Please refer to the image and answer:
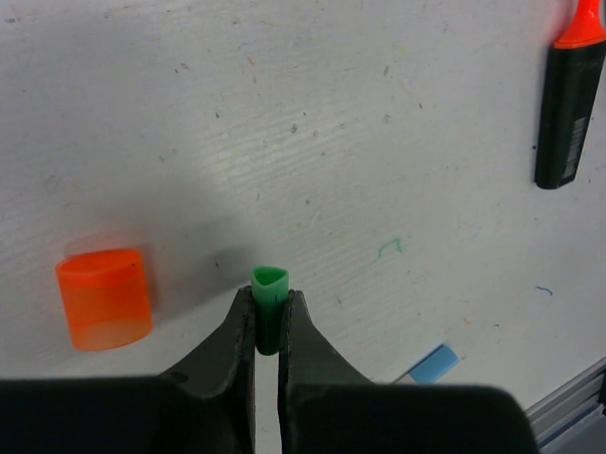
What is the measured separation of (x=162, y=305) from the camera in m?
0.15

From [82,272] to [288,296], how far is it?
0.07 metres

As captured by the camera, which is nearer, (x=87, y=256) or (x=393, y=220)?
(x=87, y=256)

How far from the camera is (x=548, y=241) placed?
0.815 ft

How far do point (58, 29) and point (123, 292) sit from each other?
0.263 ft

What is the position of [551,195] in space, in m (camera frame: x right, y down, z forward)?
(0.148, -0.019, 0.231)

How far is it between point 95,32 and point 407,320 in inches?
7.62

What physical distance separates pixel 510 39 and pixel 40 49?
18.1 centimetres

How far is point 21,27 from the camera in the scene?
10.4 cm

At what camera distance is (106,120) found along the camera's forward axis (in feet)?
0.40

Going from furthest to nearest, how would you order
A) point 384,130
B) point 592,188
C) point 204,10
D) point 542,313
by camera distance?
point 542,313, point 592,188, point 384,130, point 204,10

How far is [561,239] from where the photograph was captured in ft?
0.83

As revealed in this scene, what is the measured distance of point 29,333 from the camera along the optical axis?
135 millimetres

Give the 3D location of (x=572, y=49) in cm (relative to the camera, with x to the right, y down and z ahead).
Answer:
(12.1, -8.0, 17.5)

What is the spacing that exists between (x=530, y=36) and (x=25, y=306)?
23.4 cm

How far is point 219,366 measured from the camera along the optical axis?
3.24 inches

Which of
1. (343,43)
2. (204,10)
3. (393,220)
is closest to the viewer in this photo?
(204,10)

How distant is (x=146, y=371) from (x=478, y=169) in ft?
0.59

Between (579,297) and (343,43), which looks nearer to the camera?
(343,43)

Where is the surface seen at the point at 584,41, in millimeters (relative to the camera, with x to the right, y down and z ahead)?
(125, -82, 174)

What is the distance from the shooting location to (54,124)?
0.12m

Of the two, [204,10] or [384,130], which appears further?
[384,130]

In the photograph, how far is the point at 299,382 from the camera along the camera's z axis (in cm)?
7.2
